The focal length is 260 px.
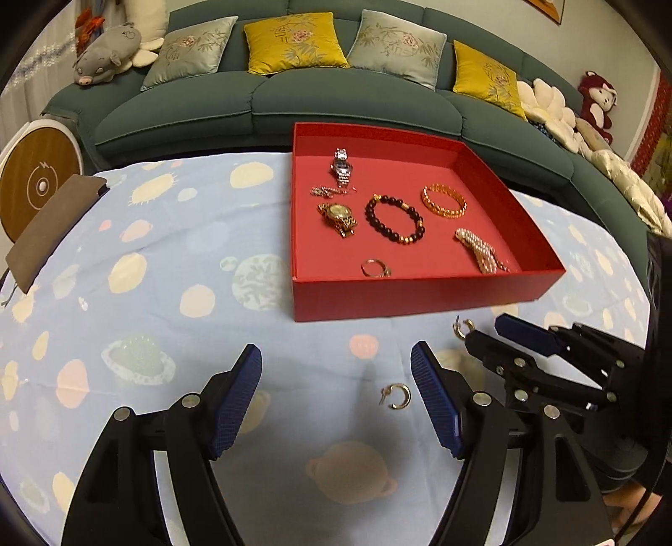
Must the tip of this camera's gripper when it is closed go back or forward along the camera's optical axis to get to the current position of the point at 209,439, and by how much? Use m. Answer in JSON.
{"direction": "back", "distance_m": 0.070}

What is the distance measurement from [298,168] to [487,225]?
0.236m

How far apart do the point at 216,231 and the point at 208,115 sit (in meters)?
0.693

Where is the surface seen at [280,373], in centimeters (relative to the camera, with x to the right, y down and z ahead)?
(-3.5, 5.7, 15.3)

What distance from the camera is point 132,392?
12.5cm

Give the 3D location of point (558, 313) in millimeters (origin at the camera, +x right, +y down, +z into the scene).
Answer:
(241, 34, 205)

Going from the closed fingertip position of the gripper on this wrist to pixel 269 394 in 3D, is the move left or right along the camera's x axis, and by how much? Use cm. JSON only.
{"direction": "left", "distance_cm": 4.1}

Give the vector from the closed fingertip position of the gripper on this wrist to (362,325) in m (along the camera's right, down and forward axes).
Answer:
(0.018, -0.005, 0.049)

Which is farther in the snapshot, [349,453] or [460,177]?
[460,177]

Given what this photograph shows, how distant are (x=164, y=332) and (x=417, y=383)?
0.551 ft

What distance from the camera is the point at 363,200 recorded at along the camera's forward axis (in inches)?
10.36

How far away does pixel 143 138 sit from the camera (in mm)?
618

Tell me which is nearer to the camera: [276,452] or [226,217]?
[276,452]

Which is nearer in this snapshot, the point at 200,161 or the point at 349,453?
the point at 349,453

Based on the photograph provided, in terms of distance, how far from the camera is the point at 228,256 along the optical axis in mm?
202

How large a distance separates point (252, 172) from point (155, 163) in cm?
17.9

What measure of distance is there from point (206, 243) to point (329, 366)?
14.9 centimetres

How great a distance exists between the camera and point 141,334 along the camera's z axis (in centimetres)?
15.1

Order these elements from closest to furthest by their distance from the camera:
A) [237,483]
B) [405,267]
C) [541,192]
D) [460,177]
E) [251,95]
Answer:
[237,483] < [405,267] < [460,177] < [251,95] < [541,192]

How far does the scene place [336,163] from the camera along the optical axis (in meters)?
0.284

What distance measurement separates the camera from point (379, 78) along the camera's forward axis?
0.746 m

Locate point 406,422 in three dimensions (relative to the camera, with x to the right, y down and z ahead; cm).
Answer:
(4.3, 8.7, 14.2)

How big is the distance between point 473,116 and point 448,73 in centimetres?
45.7

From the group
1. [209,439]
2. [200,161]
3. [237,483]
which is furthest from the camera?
[200,161]

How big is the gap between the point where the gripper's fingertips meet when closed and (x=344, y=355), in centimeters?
3.7

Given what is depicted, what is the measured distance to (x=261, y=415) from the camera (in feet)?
0.446

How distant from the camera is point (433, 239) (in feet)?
0.789
